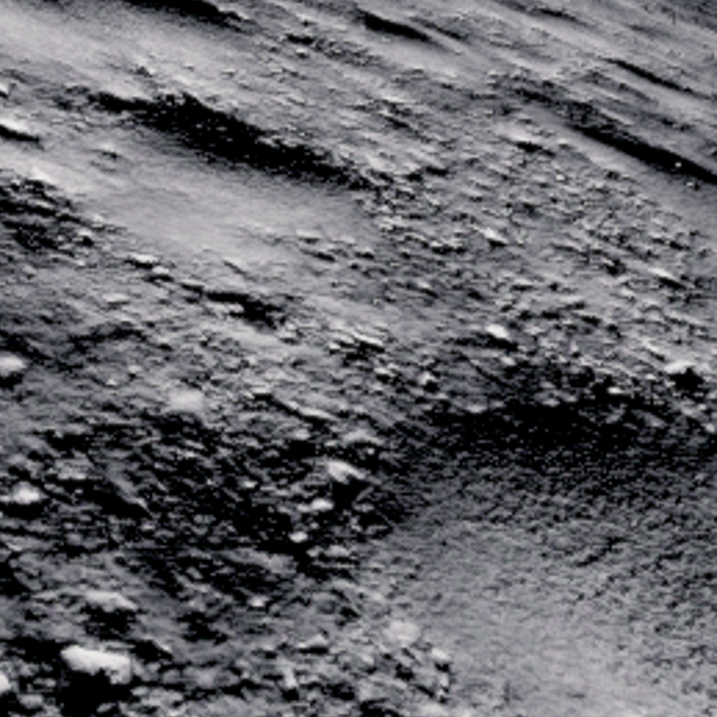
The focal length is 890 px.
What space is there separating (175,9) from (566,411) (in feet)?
6.61

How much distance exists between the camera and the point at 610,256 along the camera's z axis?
2744 millimetres

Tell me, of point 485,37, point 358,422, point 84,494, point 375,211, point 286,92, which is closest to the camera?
point 84,494

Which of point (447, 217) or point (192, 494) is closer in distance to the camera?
point (192, 494)

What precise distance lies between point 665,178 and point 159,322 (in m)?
2.75

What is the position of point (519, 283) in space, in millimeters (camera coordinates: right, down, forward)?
(411, -208, 2331)

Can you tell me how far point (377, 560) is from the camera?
4.58 feet

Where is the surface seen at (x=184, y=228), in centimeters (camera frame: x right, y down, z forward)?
(-38, -29, 187)

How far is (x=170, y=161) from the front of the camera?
2.08 meters

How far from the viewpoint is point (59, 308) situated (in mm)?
1509

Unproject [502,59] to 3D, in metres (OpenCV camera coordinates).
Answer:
(0.73, -1.51, 4.32)

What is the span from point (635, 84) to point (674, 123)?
0.62 m

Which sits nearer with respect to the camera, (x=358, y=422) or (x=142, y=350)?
(x=142, y=350)

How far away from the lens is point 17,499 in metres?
1.20

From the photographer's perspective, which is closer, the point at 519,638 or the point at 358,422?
the point at 519,638

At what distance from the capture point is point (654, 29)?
7.66 m

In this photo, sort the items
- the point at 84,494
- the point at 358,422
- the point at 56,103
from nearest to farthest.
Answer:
the point at 84,494 < the point at 358,422 < the point at 56,103

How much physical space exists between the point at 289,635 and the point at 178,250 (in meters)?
0.85

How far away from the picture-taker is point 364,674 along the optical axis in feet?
4.06

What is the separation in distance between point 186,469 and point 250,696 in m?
0.34

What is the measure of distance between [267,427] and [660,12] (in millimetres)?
8954

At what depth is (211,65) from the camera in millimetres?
2686

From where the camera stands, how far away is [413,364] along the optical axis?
1.84m
